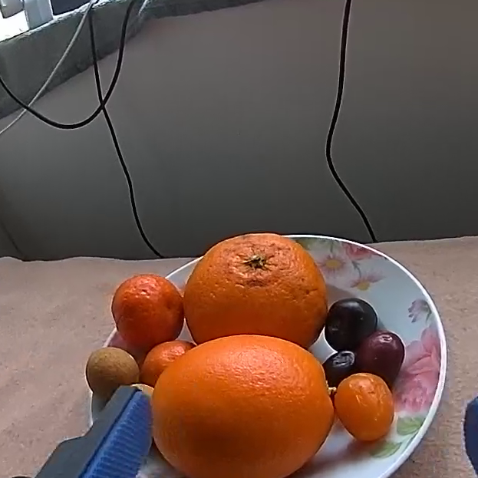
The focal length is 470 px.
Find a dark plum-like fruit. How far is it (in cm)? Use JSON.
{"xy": [350, 317], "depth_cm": 22.4}
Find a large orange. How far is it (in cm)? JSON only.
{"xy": [244, 410], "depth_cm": 16.2}
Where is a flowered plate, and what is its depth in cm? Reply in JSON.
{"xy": [346, 469], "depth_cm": 17.6}
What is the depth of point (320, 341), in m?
0.250
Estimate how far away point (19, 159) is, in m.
0.487
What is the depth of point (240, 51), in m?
0.372
